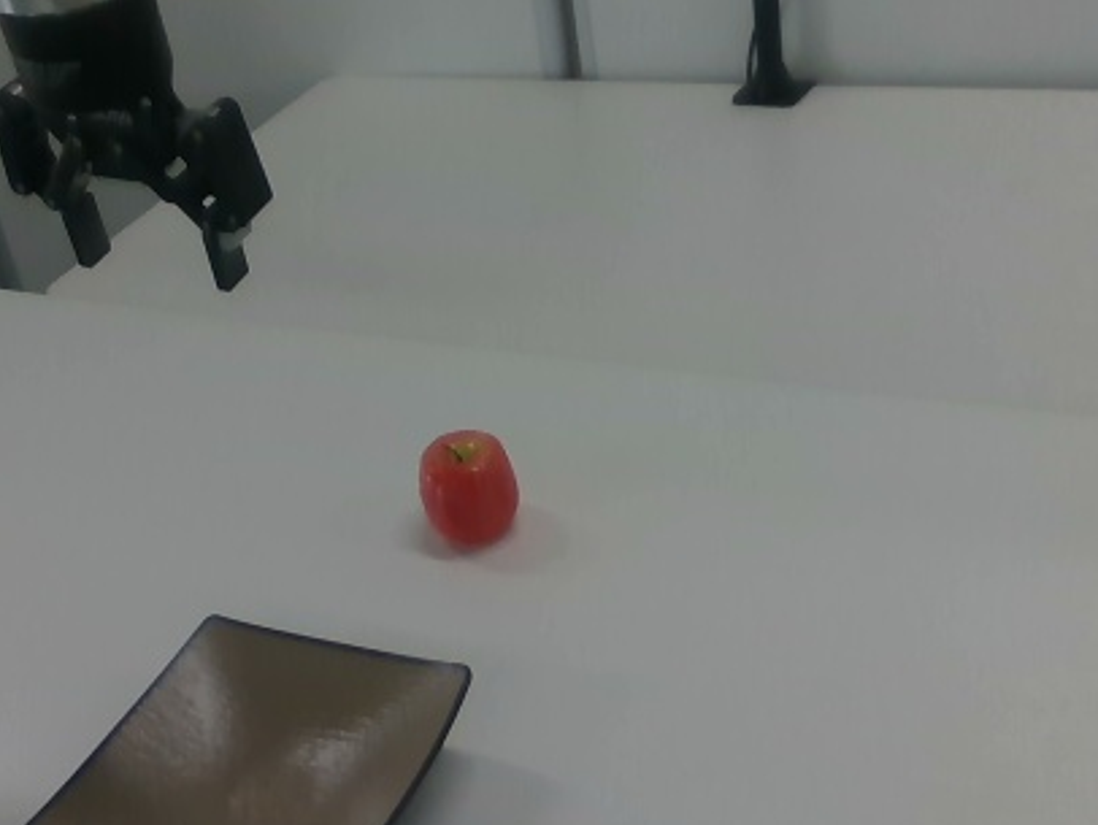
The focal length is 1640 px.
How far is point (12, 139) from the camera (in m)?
0.85
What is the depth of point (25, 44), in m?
0.77
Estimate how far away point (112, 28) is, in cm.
76.5
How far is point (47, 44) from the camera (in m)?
0.76
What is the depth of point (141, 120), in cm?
80.4
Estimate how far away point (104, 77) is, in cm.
77.5
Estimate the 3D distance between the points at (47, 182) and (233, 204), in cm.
12.7
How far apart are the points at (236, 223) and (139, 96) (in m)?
0.08
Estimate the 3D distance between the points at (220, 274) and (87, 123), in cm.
10.1
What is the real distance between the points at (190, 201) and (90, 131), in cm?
6.2
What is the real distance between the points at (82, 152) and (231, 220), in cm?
8.4
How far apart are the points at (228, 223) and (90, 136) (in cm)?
8.3
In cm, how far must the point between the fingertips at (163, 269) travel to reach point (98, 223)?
4.7
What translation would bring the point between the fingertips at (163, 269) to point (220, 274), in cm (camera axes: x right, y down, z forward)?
3.5, 0.6, -3.5
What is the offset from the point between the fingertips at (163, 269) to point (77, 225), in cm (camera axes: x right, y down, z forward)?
-4.6, -2.3, -0.3
